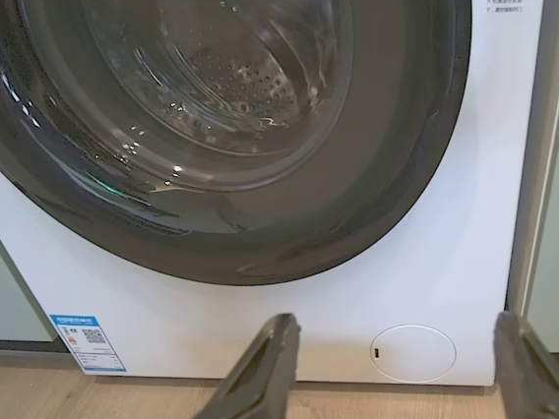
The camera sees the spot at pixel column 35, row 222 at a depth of 622 mm.
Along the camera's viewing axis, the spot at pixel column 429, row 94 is 393 mm out.
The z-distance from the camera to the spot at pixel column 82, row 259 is 637 mm.
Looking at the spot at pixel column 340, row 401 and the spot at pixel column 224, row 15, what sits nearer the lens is the spot at pixel column 224, row 15.
